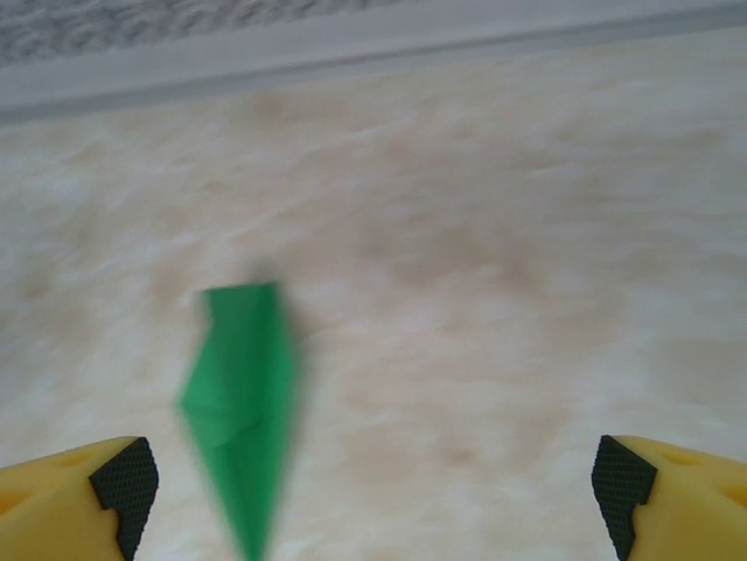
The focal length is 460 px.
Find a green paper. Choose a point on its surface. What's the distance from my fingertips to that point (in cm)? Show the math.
Where the fingertips would meet: at (376, 459), depth ≈ 9.3 cm
Green paper: at (237, 397), depth ≈ 32.2 cm
Ahead = object depth − fingertip depth = 32.2 − 9.3 = 22.9 cm
Right of the fingertips ≈ -9.6 cm
Down from the fingertips ≈ 4.3 cm
Straight-line distance = √(ahead² + right² + down²) = √(22.9² + (-9.6)² + 4.3²) = 25.2 cm
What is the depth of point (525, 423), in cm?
29.5
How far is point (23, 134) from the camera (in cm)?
49.3
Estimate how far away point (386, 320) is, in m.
0.338
